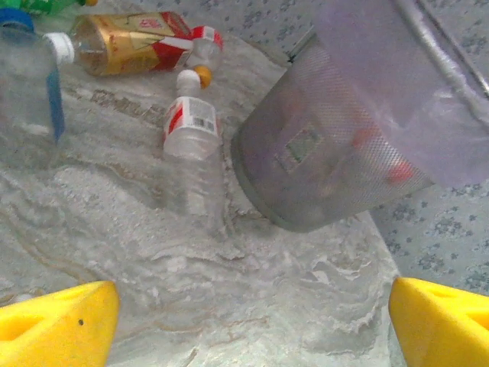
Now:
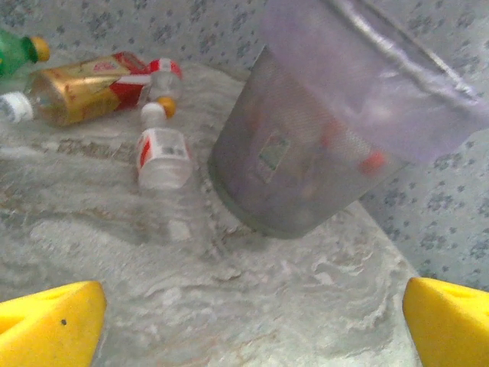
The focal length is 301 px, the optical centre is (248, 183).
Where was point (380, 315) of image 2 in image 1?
[367, 322]
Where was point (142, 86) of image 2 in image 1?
[183, 51]
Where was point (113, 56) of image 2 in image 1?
[160, 14]
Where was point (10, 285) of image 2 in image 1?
[29, 223]
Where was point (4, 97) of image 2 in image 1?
[49, 36]
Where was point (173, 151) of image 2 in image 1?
[204, 124]
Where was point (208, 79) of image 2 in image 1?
[245, 55]
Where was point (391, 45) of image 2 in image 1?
[454, 66]
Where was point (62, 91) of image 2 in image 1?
[106, 41]
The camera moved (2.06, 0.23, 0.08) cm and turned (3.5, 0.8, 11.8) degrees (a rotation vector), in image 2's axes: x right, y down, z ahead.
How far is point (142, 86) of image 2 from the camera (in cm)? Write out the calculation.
Same point in image 1: (183, 51)
Lens distortion: small
With the camera's turn undone = (183, 51) rotated by (-3.5, -0.8, -11.8) degrees = (157, 88)
Shift in x = 157 - 142 = 15 px
Pixels from centre = 157 - 248 = -91 px
Depth = (focal length * move right - pixels from centre * move ahead) / shift = (301 * 2.06 - (-91) * 0.08) / 15 = (620.06 - (-7.28)) / 15 = 627.34 / 15 = 41.8 cm
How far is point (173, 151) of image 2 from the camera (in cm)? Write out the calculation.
Same point in image 1: (204, 124)
Lens distortion: small
With the camera's turn undone = (204, 124) rotated by (-3.5, -0.8, -11.8) degrees = (191, 153)
Shift in x = 191 - 173 = 18 px
Pixels from centre = 191 - 248 = -57 px
Depth = (focal length * move right - pixels from centre * move ahead) / shift = (301 * 2.06 - (-57) * 0.08) / 18 = (620.06 - (-4.56)) / 18 = 624.62 / 18 = 34.7 cm
